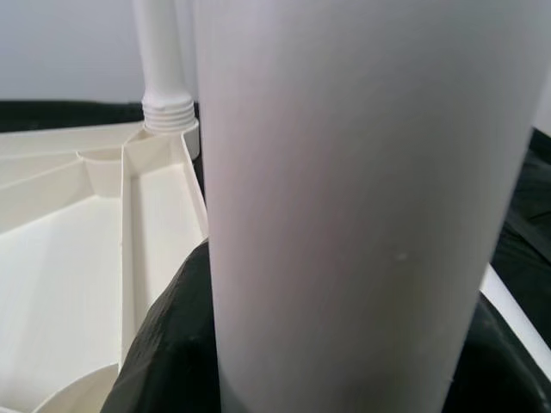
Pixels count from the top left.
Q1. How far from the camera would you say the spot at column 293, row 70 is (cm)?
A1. It's 4.3 centimetres away.

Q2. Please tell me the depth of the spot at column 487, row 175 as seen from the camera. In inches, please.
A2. 1.9 inches, roughly.

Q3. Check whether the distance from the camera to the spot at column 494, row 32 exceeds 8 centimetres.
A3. No

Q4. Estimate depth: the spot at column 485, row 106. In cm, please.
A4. Roughly 4.3 centimetres from the viewpoint.

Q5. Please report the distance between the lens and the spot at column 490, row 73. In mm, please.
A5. About 41 millimetres.

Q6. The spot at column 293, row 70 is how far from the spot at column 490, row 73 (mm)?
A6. Approximately 24 millimetres.

